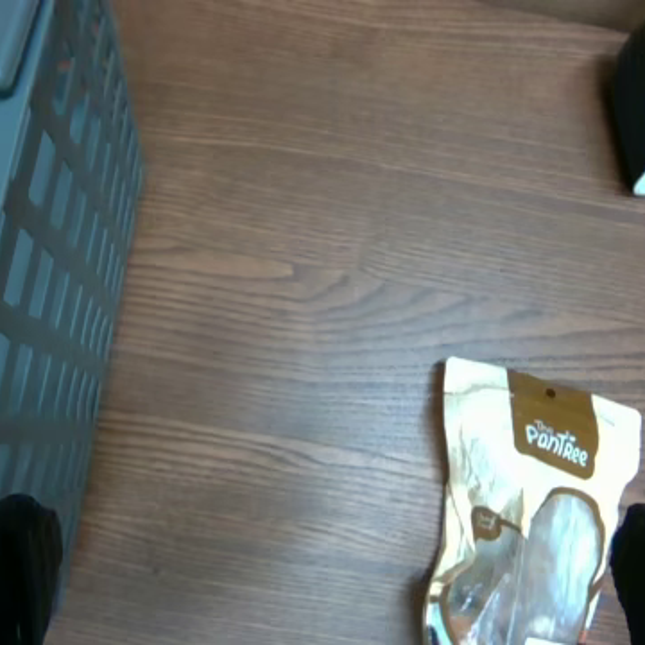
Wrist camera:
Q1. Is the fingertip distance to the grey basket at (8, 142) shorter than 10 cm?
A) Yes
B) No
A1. B

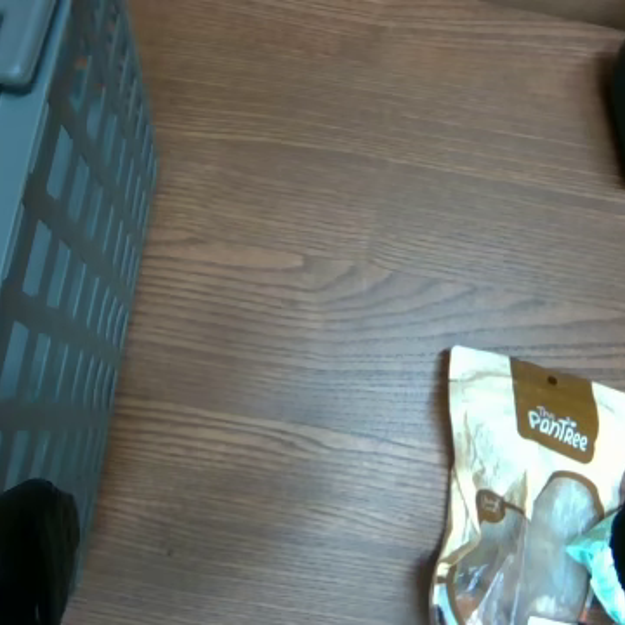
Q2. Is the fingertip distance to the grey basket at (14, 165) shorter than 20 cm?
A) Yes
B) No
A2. A

